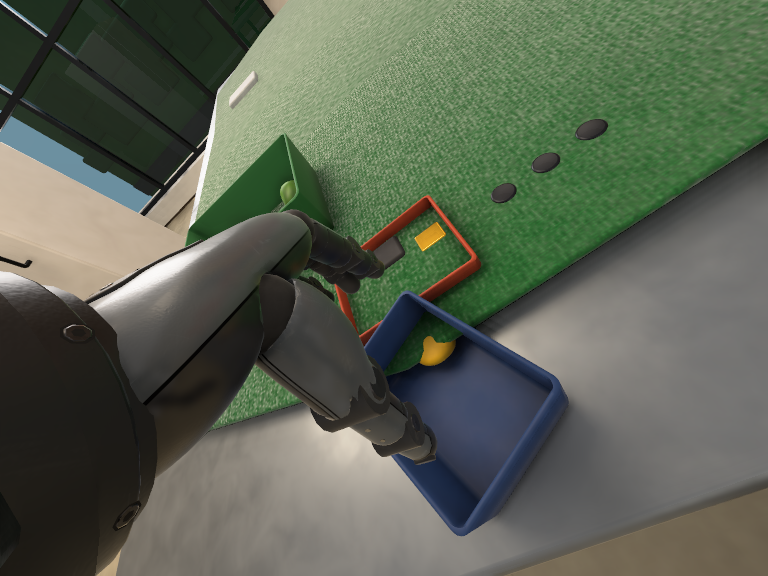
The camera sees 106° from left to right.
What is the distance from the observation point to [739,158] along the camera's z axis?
0.288 m

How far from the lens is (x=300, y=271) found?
114mm

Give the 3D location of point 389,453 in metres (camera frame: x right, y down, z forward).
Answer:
(0.002, 0.071, 0.124)

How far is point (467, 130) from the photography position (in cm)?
47.5

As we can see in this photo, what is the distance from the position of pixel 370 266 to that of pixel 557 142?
0.342 m

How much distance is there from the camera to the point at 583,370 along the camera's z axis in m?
0.285

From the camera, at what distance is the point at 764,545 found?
0.611 metres

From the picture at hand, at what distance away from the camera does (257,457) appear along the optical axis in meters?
0.472

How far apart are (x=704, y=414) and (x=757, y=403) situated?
0.032 metres

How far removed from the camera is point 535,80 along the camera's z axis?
439 mm

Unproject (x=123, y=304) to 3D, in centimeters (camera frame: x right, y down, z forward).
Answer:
(-5.2, 0.3, 5.8)

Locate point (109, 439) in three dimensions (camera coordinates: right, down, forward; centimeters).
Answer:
(-4.1, 2.2, 4.3)

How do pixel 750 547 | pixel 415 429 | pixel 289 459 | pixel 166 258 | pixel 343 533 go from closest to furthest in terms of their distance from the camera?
pixel 166 258, pixel 415 429, pixel 343 533, pixel 289 459, pixel 750 547

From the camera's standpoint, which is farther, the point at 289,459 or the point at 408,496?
the point at 289,459

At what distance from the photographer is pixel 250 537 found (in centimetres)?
41.5

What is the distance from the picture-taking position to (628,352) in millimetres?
272

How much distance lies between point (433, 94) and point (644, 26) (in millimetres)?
317

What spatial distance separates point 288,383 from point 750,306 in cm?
36.9

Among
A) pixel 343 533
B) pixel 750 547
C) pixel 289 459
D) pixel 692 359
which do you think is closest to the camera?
pixel 692 359

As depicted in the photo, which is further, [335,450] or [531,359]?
[335,450]

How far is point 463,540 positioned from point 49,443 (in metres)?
0.354

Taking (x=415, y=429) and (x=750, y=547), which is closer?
(x=415, y=429)

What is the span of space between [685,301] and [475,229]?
0.707 ft
